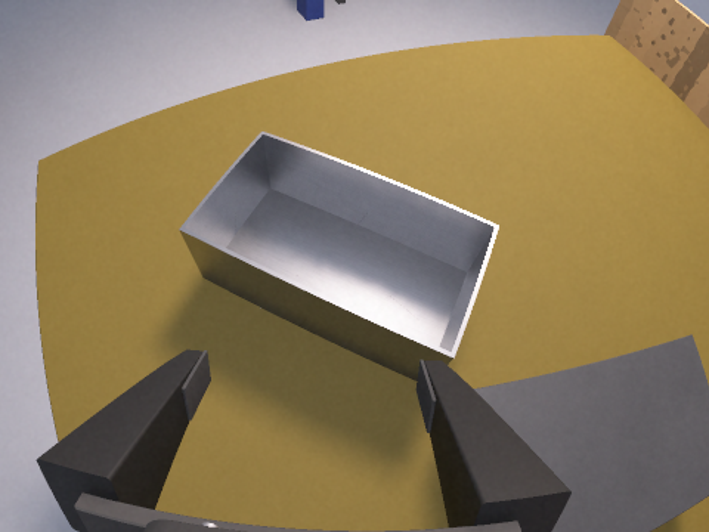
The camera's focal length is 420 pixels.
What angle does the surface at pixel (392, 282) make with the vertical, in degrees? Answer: Around 90 degrees
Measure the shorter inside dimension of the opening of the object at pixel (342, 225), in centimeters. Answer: Around 10.3 centimeters
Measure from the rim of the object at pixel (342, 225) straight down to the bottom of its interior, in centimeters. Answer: Around 6.9 centimeters
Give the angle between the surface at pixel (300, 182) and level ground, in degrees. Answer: Around 90 degrees
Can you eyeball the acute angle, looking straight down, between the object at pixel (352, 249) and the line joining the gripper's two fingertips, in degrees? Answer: Around 24 degrees
